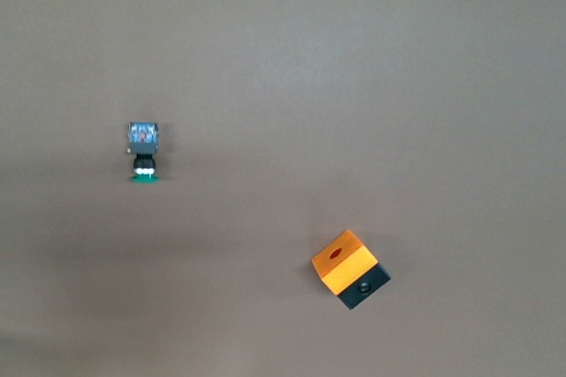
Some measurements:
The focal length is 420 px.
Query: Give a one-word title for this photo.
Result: Toys
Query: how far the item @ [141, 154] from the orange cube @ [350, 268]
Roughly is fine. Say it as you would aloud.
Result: thirty-one centimetres
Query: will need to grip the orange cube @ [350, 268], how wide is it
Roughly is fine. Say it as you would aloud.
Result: seven centimetres
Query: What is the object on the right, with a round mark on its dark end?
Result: a two-coloured toy block
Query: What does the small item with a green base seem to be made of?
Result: plastic
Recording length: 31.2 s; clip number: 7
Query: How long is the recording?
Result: The recording is 31.2 seconds long.
